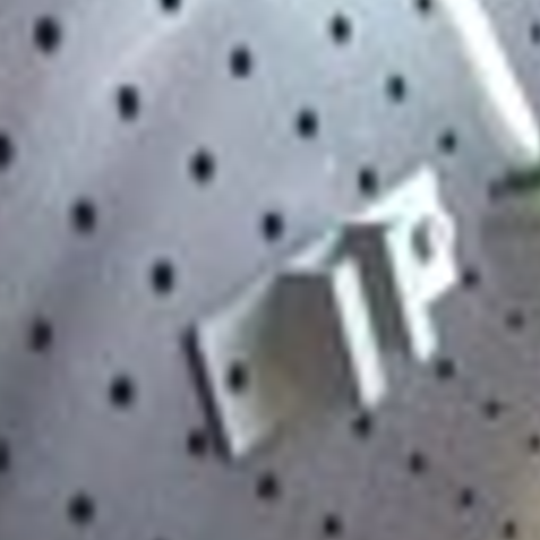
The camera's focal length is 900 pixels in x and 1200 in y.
distance from camera to the fixture at 338,312? (in centimeters) Leave out the unit.
23

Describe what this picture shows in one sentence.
A blurry close-up shows a pale bracket-like piece with a slot in the middle and a flat tab on each side, against a grey surface full of small dark holes.

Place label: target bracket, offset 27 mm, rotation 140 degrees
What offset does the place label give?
27 mm

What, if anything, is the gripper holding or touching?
No gripper can be seen in the photo, and nothing is visibly being held.

Does the camera see pixel 210,287 from a shorter distance than pixel 458,535? Reply YES or NO.
YES.

Could you estimate how far pixel 132,124 is from the camera? (in centimeters) Leave out the unit.
23

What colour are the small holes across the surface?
Black or very dark

